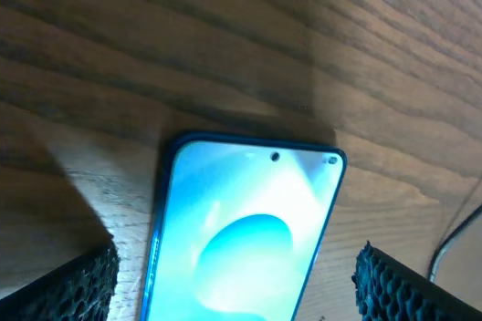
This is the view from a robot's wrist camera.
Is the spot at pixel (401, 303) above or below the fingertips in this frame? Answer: Below
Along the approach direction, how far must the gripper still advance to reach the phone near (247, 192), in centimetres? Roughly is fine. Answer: Roughly 2cm
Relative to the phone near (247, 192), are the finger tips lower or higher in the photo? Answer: Lower
